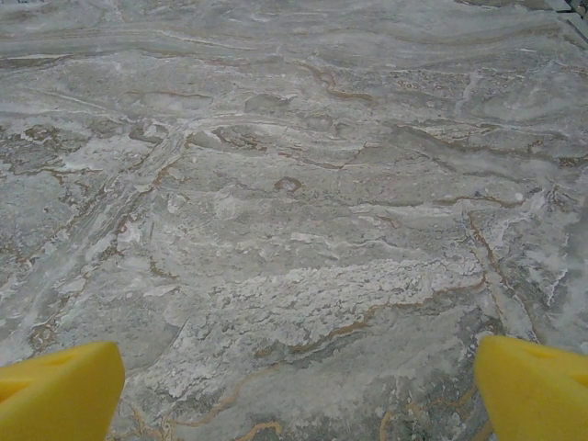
Prompt: Estimate, in the real 3D scene, the distance from the spot at pixel (151, 375) to the spot at pixel (503, 148).
Response: about 22.2 centimetres

Prompt: Could you estimate how far the spot at pixel (299, 209) is from the camera?
Response: about 19.2 centimetres

Prompt: what depth is the spot at pixel (257, 80) at
Response: about 26.6 centimetres

Prompt: From the spot at pixel (299, 209), how far is the spot at pixel (79, 20)?
Response: about 31.5 centimetres

Prompt: Depth of the spot at pixel (316, 306) from the viewer?
Response: about 15.9 centimetres

